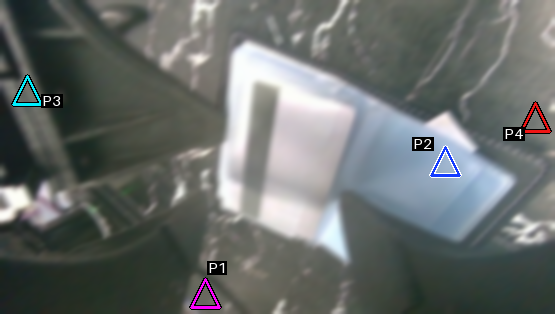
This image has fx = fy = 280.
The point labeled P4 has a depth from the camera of 4.1 in.
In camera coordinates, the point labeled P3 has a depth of 3.8 in.
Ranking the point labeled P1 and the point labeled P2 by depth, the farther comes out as the point labeled P1.
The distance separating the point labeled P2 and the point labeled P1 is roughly 11.5 in.
